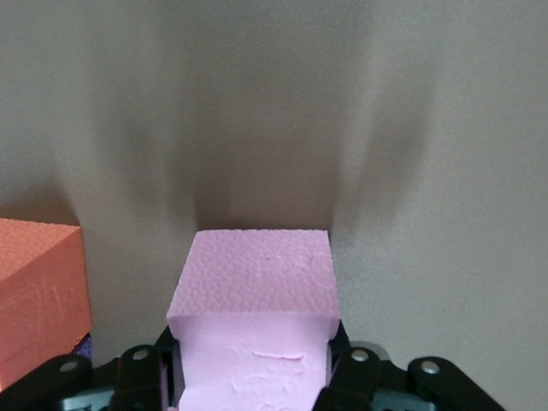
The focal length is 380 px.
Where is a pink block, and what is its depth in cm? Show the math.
Position in the image: (254, 314)
Endpoints: (170, 326), (337, 326)
Span in pixels = 337 − 170 = 167 px
True span ≈ 5.6 cm
Distance = focal length × true span ÷ span in pixels = 380 × 5.6 ÷ 167 = 12.7 cm
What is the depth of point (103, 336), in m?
0.209
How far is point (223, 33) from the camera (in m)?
0.154
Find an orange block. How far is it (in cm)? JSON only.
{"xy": [28, 309], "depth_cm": 15.9}
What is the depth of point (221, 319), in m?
0.126
